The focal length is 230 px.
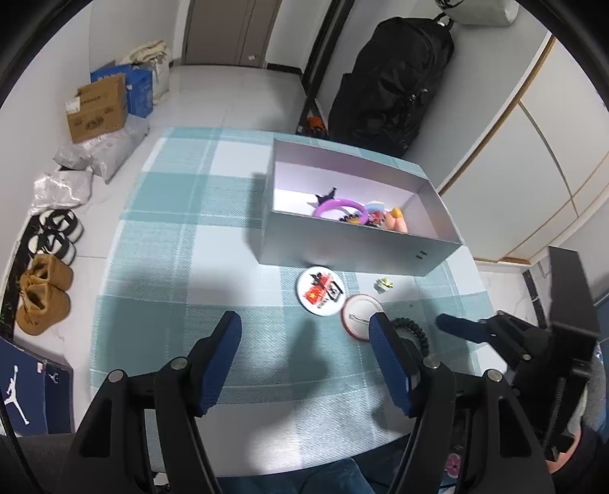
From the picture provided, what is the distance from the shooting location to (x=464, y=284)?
0.833 ft

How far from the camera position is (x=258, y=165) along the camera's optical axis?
0.858 ft

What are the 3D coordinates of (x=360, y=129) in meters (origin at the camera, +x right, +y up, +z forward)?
(0.136, 0.312, 0.487)

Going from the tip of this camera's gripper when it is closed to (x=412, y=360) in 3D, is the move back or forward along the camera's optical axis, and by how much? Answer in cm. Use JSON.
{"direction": "back", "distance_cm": 5.6}

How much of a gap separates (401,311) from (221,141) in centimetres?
29.4

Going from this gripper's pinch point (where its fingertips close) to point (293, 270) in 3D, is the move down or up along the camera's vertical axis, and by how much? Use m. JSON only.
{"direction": "up", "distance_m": 0.025}

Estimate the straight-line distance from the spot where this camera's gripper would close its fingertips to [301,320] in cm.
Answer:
4.8

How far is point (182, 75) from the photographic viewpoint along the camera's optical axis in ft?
4.32

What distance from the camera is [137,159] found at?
743 mm

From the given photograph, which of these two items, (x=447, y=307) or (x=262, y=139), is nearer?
(x=447, y=307)

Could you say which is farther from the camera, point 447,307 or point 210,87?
point 210,87

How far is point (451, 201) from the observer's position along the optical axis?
1.606 feet

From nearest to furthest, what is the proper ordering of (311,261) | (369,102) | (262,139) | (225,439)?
(225,439) → (311,261) → (262,139) → (369,102)

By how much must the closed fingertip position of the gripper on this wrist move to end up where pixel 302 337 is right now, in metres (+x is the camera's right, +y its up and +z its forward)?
(-0.001, -0.024, 0.039)

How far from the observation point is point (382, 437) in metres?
0.14

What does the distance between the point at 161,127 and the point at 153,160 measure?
40.38 inches

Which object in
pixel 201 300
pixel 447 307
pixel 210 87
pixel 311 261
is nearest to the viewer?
pixel 201 300

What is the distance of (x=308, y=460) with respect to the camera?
0.386ft

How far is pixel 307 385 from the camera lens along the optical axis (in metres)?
0.15

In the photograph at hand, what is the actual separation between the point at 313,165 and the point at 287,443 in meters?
0.24

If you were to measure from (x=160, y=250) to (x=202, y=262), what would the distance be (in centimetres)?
4.0

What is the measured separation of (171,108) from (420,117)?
1319mm

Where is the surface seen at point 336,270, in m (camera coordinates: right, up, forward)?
(0.029, -0.010, 0.210)

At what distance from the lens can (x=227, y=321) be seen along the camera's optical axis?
10.1 centimetres

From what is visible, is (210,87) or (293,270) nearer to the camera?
(293,270)

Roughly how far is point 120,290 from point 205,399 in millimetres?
137

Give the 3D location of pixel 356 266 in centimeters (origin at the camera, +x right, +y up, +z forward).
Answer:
(4.7, -0.6, 20.7)
